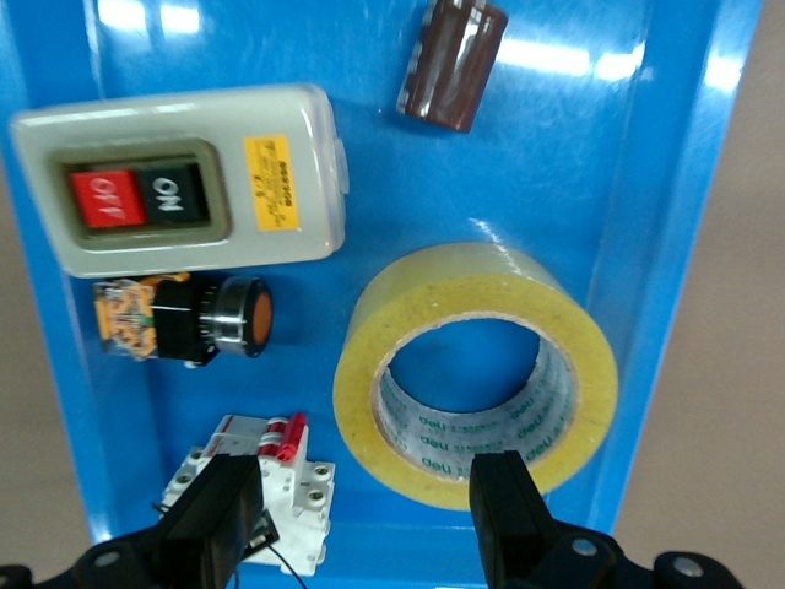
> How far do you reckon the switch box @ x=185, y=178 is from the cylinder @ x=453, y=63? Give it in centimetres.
9.9
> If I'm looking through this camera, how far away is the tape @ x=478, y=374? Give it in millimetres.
240
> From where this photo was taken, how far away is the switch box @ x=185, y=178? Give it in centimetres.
15.1
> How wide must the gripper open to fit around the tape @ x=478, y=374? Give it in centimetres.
11.9
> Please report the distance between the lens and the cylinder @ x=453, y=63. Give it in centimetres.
16.6
